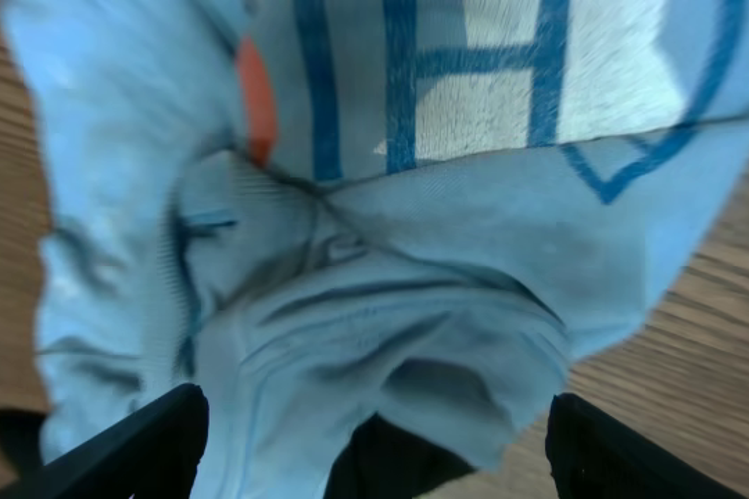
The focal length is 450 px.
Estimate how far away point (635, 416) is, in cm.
16.3
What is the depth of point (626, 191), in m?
0.115
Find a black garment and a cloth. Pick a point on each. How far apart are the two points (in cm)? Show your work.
Black garment: pixel (393, 466), depth ≈ 16.7 cm
Cloth: pixel (389, 189), depth ≈ 12.1 cm
Difference across the image ≈ 9.7 cm
Depth difference = 16.7 − 12.1 = 4.6 cm
Straight-line distance = √(difference across the image² + depth difference²) = √(9.7² + 4.6²) = 10.7 cm
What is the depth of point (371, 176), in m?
0.122
